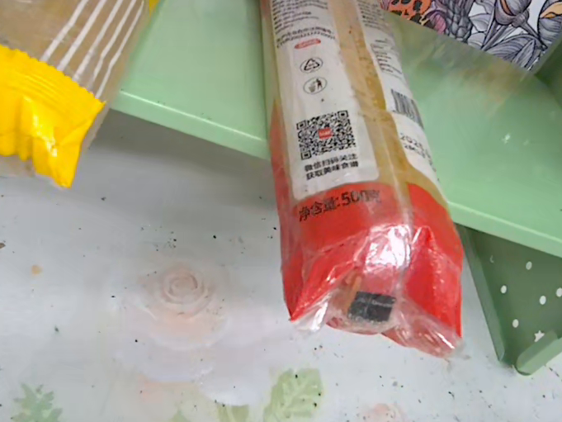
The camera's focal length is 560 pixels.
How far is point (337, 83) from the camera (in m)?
0.256
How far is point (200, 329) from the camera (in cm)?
33.8
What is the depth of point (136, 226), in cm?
37.2
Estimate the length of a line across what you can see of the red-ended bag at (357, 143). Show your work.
Physical span ≈ 6.7 cm
Edge pixels: (271, 152), (425, 137)
Apparent span = √((425 − 271)² + (152 − 137)²) = 155 px
